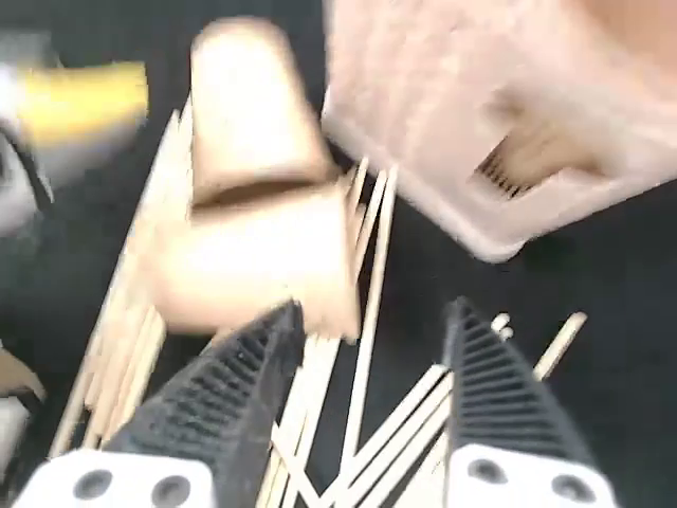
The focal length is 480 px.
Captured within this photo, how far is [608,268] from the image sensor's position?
28.1 cm

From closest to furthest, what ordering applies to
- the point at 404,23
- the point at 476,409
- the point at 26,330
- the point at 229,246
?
the point at 476,409, the point at 404,23, the point at 229,246, the point at 26,330

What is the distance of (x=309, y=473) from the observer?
250 millimetres

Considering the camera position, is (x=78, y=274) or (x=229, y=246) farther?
(x=78, y=274)

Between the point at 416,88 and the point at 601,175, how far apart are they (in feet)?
0.26

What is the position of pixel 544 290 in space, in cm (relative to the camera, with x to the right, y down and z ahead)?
(12.1, 2.5, 27.6)

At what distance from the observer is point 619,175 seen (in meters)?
0.17

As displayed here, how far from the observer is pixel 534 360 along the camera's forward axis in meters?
0.27

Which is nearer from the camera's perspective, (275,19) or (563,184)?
(563,184)

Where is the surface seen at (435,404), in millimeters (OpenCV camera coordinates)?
(55, 84, 258)

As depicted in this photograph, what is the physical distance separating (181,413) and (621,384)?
0.862 ft

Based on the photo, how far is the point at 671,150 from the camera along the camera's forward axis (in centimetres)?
14.7

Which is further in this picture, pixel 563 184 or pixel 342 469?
pixel 342 469

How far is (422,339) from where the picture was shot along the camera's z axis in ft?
0.88

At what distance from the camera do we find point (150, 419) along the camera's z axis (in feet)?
0.29

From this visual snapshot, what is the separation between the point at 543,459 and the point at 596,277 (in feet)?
0.77

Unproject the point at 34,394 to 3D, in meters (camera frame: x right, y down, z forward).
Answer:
(-0.156, 0.077, 0.251)

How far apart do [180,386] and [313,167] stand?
161mm

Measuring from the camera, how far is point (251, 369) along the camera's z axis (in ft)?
0.34

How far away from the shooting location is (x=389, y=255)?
0.28 m

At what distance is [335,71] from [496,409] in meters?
0.18

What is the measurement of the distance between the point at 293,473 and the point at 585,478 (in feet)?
0.66

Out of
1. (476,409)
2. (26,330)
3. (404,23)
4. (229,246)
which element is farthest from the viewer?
(26,330)
